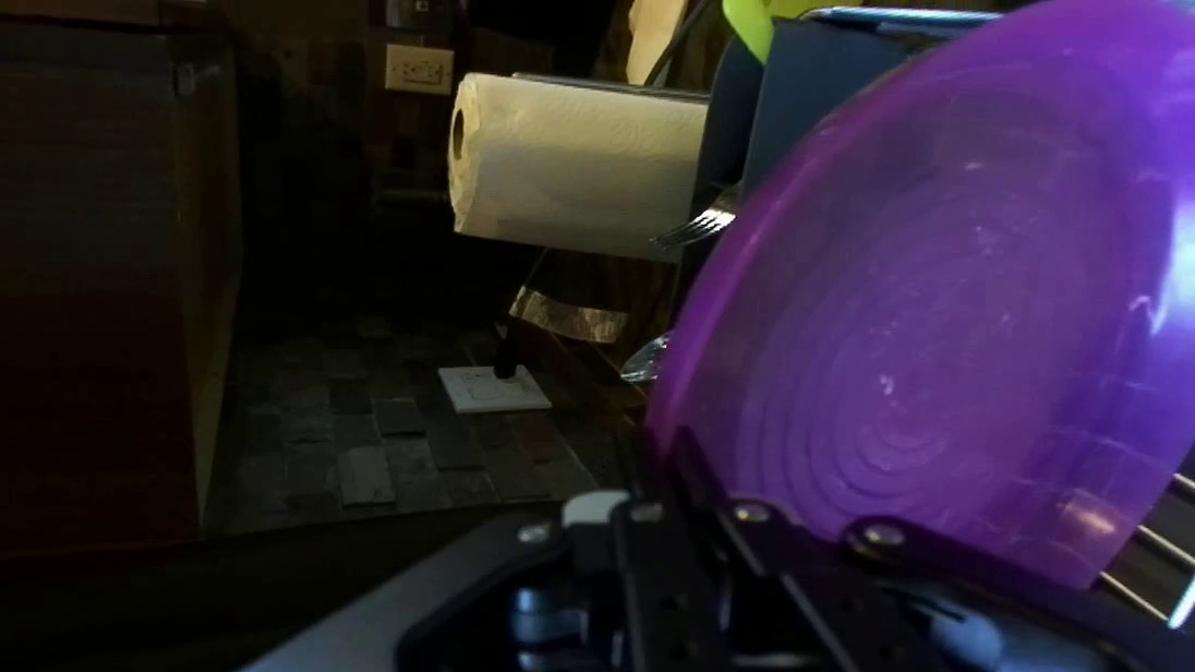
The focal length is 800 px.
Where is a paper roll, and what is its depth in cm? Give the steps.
Pixel: (571, 156)
Opposite edges: (561, 248), (582, 87)
Size in the image = √((582 − 561)² + (248 − 87)²) = 162 px
Actual size ≈ 13.5 cm
Depth = focal length × actual size ÷ size in the image = 800 × 13.5 ÷ 162 = 66.7 cm
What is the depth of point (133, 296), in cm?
55.8
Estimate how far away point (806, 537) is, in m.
0.122
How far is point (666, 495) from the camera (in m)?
0.135
